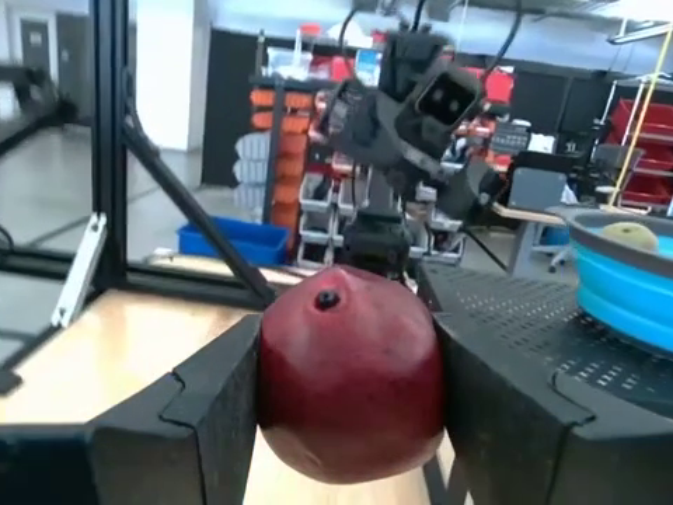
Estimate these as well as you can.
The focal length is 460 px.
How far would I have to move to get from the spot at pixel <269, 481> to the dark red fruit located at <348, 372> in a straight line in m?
0.32 m.
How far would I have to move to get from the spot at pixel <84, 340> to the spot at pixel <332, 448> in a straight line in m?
0.50 m.
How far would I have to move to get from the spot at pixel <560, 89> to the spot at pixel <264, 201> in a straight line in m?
3.33 m.
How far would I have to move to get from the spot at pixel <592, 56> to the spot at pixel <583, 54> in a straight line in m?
0.08 m.
